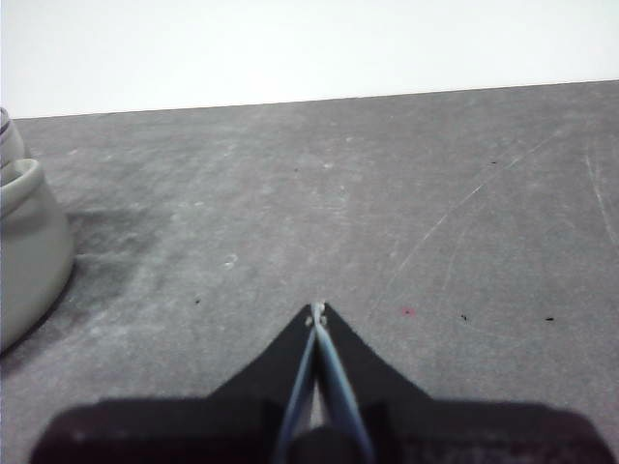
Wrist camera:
### Find which of the surface at (129, 44) and the surface at (363, 384) lies farther from the camera.
The surface at (129, 44)

### What's the camera depth reading for the surface at (240, 251)?
Approx. 38.8 cm

### hey which is further back, the surface at (390, 77) or the surface at (446, 239)
The surface at (390, 77)

### In this picture, how far from the camera is the surface at (575, 191)?
Approx. 40.8 cm

### How far do you reckon the surface at (240, 251) is from the surface at (129, 44)?
Approx. 57.5 cm

### How far is the surface at (522, 193) from me, looking through this camera?
Approx. 41.6 cm

